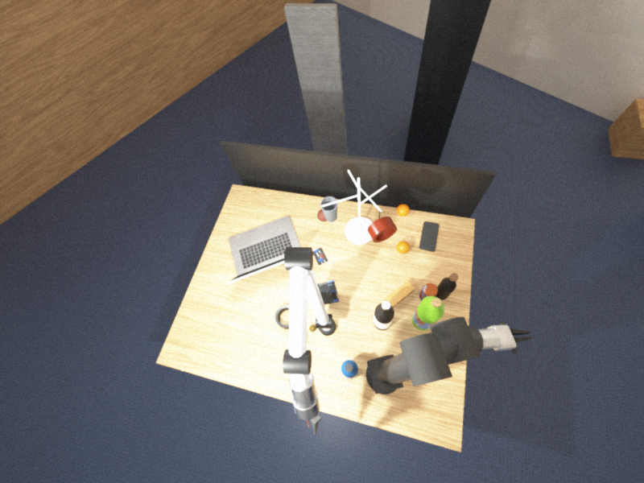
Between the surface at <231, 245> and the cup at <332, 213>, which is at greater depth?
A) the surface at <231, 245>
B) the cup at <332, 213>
A
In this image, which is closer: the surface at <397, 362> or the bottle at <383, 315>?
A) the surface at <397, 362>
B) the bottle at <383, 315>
A
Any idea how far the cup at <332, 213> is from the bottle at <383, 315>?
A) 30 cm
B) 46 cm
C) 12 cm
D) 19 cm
B
